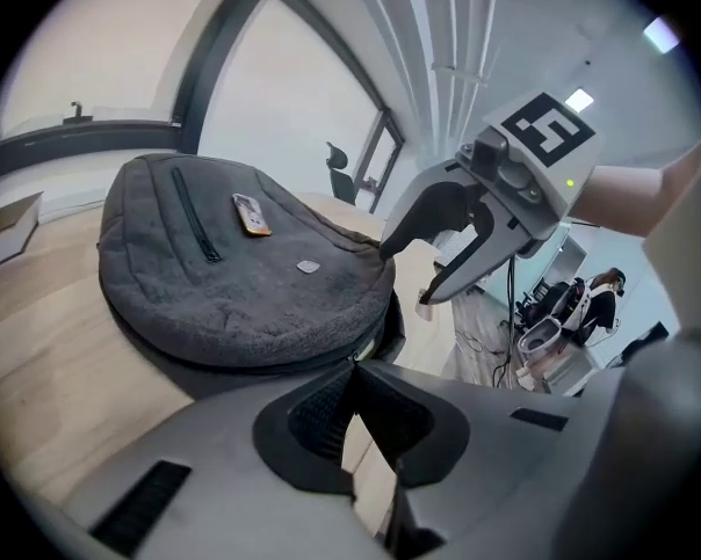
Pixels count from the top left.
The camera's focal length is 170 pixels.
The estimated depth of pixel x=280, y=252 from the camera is 193 millimeters.
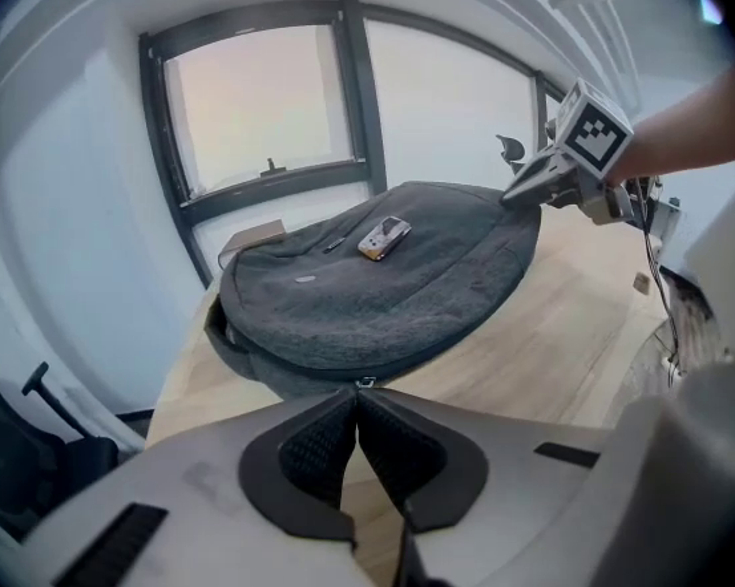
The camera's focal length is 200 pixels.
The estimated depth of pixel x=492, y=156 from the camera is 1069 millimeters.
